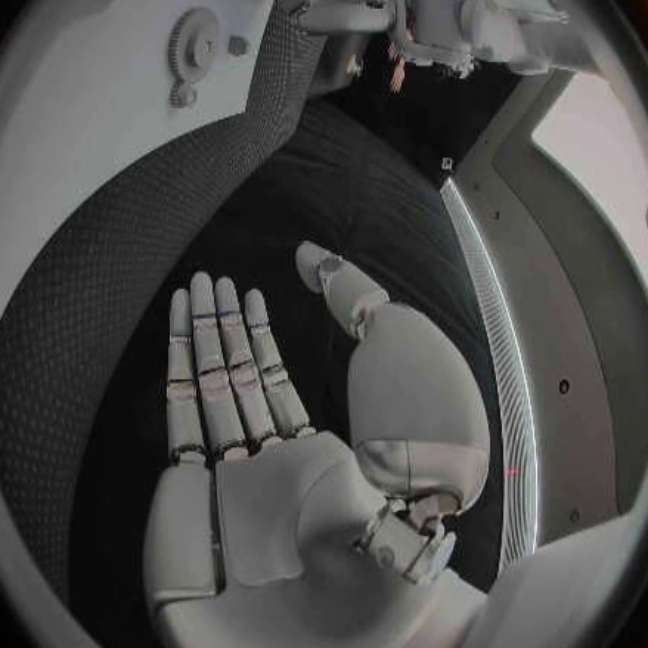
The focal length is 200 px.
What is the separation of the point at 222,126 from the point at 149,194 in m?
0.140

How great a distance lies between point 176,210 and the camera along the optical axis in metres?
0.201

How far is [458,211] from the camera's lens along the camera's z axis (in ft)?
5.978

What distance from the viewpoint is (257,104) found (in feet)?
0.861

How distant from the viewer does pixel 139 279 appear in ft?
0.574

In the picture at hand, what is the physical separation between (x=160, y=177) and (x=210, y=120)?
92mm

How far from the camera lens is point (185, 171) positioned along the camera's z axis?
18.4 centimetres

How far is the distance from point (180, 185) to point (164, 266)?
95 millimetres

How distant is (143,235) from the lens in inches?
6.21

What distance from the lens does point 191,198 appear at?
224 mm

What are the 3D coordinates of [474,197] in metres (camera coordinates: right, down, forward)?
(1.678, -1.110, 1.671)

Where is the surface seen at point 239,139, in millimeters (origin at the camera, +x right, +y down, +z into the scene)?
(-148, -263, 276)

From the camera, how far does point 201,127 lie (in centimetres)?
16.7

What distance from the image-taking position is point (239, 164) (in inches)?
12.85

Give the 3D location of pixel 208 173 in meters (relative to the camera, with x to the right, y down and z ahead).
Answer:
(-0.174, -0.183, 0.238)
